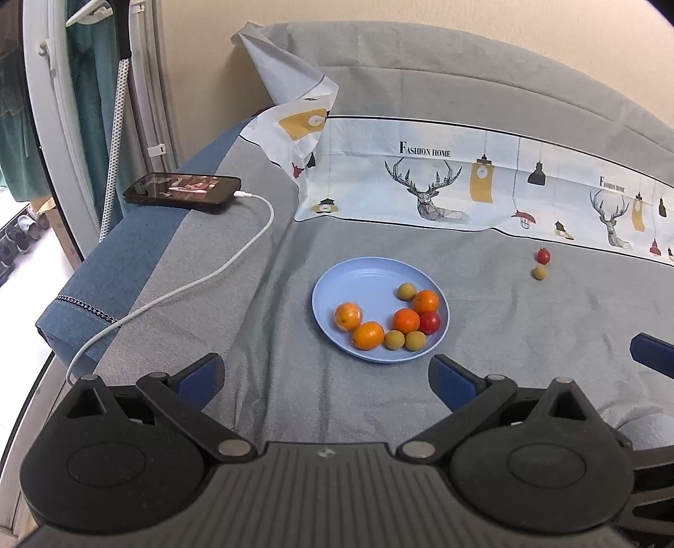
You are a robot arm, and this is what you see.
Prompt: With the photo rotated by one half turn, is the phone to the left or right of the small yellow fruit located at column 405, row 291?
A. left
B. right
Response: B

Prompt: If a push sent the phone sliding toward the small yellow fruit located at column 405, row 291, which direction would it head from the camera's viewpoint, left or right?
A. right
B. left
Response: A

